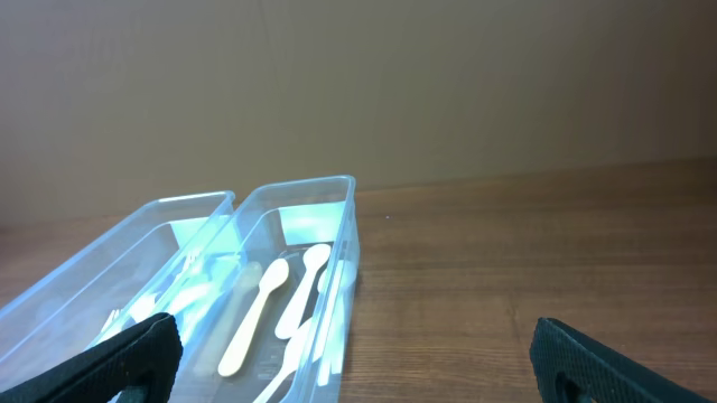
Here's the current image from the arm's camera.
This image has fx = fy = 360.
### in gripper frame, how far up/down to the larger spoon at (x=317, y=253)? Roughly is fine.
It's 0.18 m down in the gripper's frame.

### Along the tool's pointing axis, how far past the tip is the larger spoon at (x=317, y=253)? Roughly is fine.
Still 0.32 m.

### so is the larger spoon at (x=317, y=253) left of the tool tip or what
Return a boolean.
true

